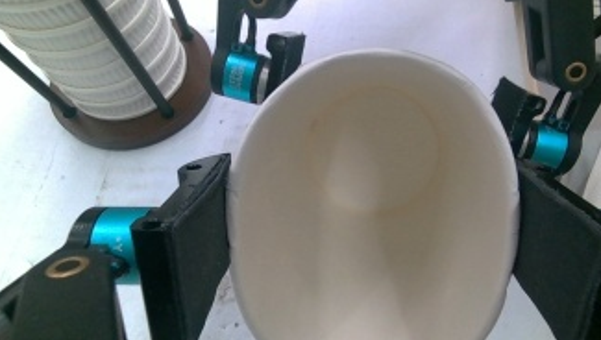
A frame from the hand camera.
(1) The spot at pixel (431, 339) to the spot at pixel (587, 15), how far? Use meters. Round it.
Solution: Roughly 0.09 m
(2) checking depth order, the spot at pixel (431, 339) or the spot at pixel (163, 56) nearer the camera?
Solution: The spot at pixel (431, 339)
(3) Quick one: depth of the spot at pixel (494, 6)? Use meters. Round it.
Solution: Roughly 0.29 m
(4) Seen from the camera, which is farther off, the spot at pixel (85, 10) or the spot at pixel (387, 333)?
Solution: The spot at pixel (85, 10)
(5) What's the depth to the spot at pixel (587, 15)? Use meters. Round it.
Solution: Roughly 0.09 m
